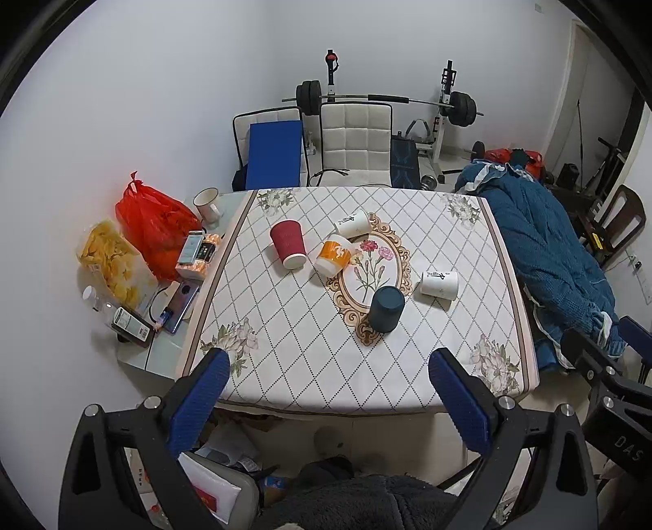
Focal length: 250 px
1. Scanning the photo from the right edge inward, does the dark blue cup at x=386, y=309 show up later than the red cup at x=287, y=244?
no
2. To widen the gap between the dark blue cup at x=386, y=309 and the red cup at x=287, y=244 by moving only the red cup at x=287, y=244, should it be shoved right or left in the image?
left
